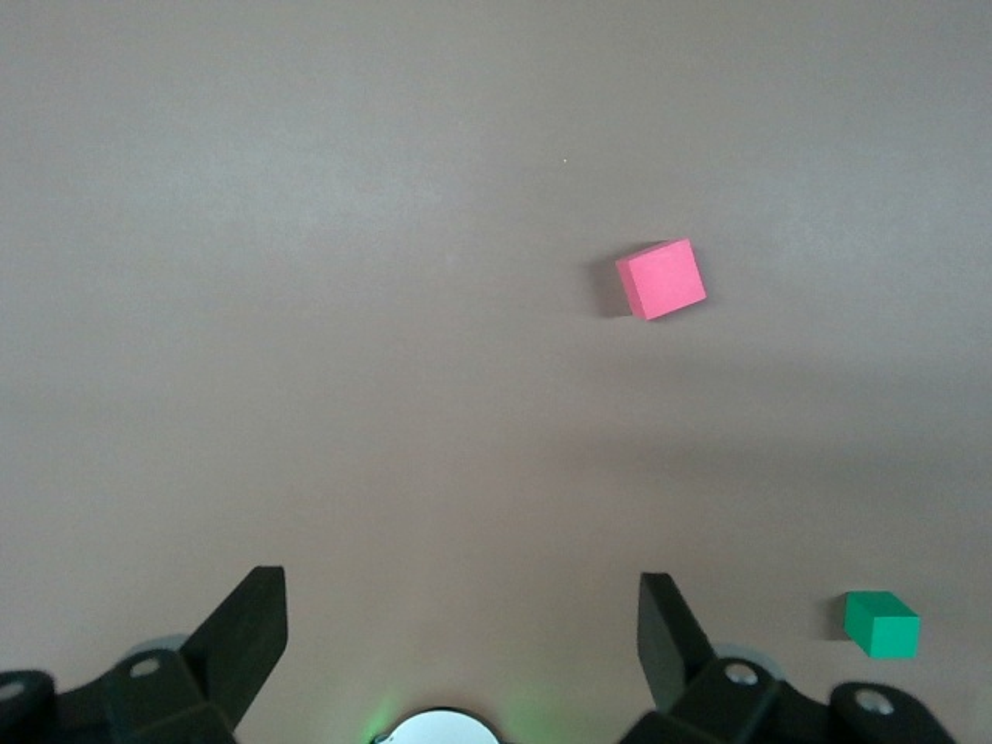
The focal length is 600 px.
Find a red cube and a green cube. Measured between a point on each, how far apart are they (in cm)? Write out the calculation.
Red cube: pixel (662, 279), depth ~ 55.7 cm
Green cube: pixel (882, 623), depth ~ 63.3 cm
Difference across the image ~ 43.6 cm
Depth difference = 63.3 - 55.7 = 7.6 cm
Total distance = sqrt(difference across the image**2 + depth difference**2) = sqrt(43.6**2 + 7.6**2) = 44.3 cm
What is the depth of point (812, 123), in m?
0.59
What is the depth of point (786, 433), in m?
0.65
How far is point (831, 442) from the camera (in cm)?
64.8
